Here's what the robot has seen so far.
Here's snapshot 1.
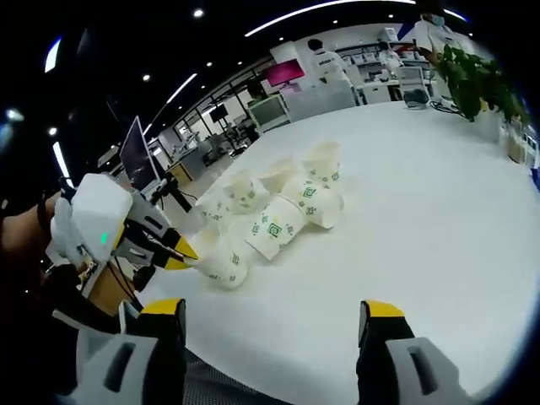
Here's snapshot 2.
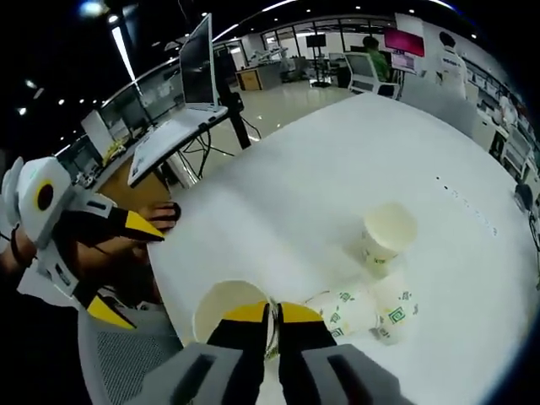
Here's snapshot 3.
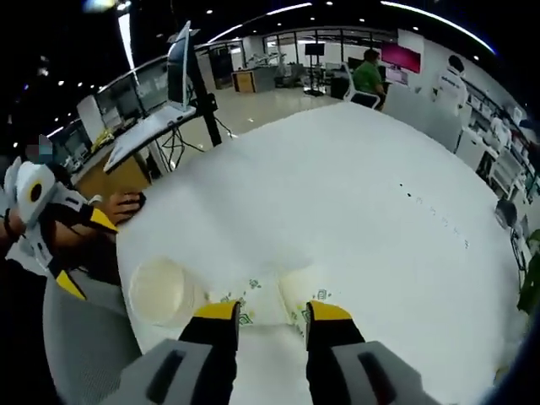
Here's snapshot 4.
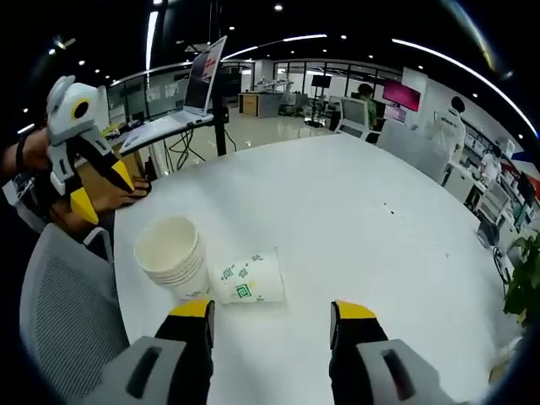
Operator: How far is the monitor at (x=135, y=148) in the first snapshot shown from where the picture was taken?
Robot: ~17.4 inches
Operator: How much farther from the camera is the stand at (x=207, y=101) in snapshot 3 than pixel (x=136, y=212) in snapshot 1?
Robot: 11.1 inches
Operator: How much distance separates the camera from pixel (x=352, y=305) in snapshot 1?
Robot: ~6.3 inches
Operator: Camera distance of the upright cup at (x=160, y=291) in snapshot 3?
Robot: ~5.2 inches
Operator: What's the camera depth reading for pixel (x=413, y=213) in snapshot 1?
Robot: ~7.8 inches
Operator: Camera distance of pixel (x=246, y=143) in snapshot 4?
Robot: ~105.1 inches
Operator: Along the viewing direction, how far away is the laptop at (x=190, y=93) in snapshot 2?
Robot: ~15.9 inches
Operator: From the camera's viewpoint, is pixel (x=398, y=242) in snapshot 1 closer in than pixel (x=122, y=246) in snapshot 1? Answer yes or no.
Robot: no
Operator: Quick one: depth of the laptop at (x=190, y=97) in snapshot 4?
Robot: ~19.0 inches
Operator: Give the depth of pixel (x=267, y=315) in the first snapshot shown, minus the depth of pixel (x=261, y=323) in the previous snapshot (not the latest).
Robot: 1.2 inches
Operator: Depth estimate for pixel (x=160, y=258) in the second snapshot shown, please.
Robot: ~12.5 inches
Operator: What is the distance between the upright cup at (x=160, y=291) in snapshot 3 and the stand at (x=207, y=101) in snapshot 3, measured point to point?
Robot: ~21.2 inches
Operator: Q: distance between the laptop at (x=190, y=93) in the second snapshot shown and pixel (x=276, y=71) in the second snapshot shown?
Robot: ~176.0 inches
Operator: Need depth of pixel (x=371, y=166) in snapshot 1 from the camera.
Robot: ~13.0 inches
